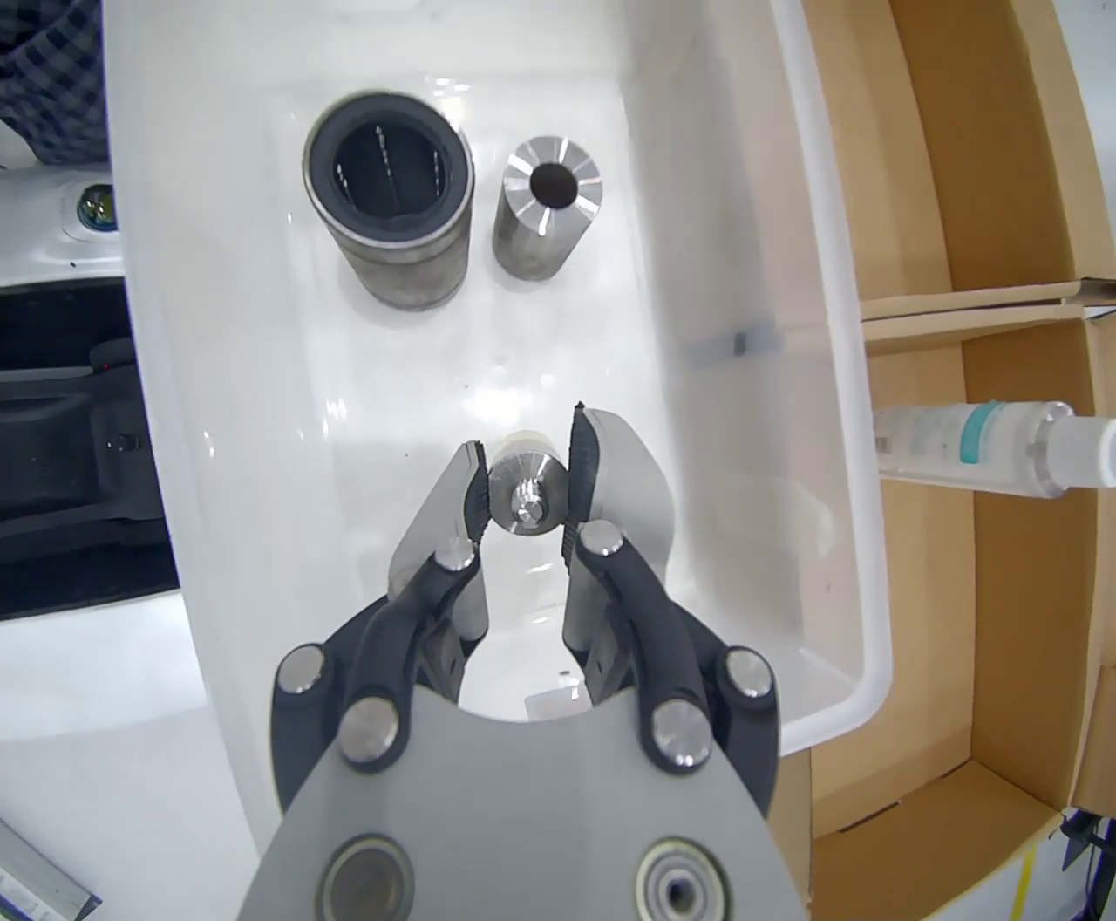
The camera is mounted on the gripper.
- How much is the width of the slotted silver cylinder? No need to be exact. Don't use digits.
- thirty-five millimetres
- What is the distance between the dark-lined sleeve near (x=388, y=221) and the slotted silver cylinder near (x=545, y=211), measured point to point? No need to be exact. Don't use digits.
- fifty-eight millimetres
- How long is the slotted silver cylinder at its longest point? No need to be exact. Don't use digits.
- fifty-nine millimetres
